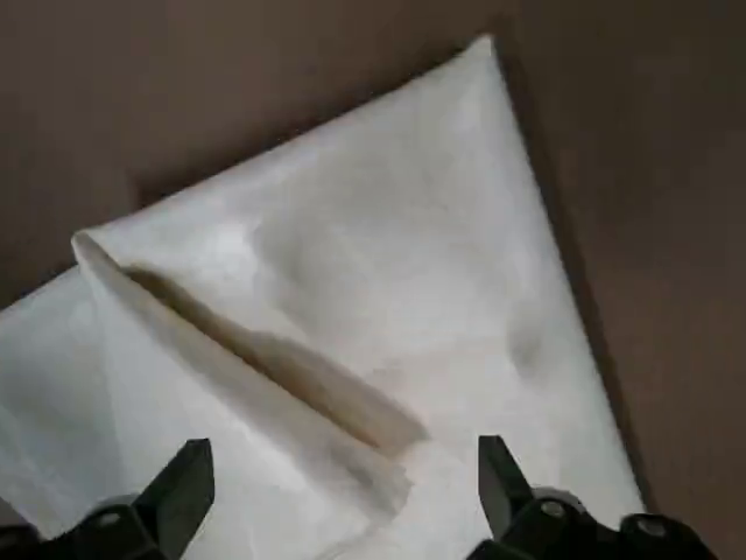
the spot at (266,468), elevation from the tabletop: 30 millimetres
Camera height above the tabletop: 173 millimetres
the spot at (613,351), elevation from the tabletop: 0 millimetres
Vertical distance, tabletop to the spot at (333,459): 22 millimetres
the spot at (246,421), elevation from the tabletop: 28 millimetres
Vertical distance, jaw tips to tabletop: 57 millimetres
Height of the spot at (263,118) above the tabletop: 0 millimetres
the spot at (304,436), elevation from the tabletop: 21 millimetres
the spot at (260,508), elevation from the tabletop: 29 millimetres
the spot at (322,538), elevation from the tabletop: 30 millimetres
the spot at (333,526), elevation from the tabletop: 31 millimetres
